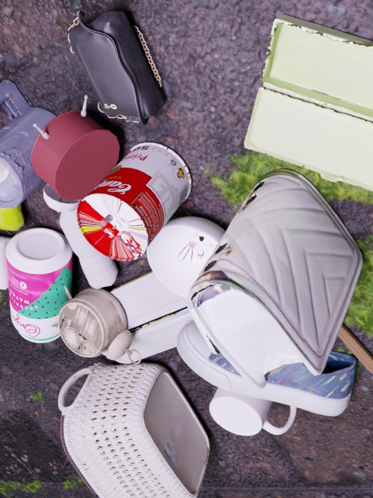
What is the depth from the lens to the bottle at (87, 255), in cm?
84.1
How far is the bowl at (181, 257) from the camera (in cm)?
76.9
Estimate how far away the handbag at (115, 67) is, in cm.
66.0
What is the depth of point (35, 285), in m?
0.861
